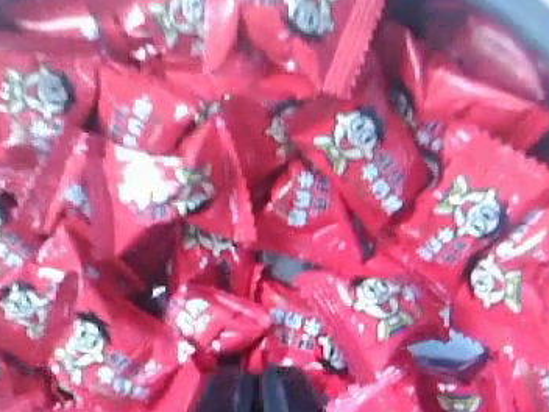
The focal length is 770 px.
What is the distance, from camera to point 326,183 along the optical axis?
0.189 metres

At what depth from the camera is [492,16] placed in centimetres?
16.8

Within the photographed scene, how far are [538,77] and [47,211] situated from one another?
12.0 centimetres

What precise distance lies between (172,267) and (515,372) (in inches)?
3.49

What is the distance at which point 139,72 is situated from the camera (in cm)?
19.0

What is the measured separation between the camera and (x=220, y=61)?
0.174 metres

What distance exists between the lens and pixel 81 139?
188 mm

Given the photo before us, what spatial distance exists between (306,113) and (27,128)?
0.227 ft

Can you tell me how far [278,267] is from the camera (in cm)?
20.2

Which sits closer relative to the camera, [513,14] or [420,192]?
[513,14]

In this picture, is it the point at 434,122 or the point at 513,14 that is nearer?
the point at 513,14

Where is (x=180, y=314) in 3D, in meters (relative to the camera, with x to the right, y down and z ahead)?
(-0.023, 0.027, 0.188)

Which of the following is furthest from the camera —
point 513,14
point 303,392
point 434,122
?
point 434,122

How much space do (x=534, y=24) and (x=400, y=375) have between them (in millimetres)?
83

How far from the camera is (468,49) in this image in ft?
0.599

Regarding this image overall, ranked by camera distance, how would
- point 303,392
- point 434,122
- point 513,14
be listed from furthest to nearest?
point 434,122
point 513,14
point 303,392

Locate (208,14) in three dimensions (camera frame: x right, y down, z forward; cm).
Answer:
(-1.6, -4.5, 18.1)

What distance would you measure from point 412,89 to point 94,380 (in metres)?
0.102

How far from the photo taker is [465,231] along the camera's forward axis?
0.594 feet

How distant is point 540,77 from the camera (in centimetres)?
17.1

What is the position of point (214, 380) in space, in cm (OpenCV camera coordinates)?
(-0.9, 2.5, 10.9)

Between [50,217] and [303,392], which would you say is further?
[50,217]

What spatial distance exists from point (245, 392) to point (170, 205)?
0.277 feet
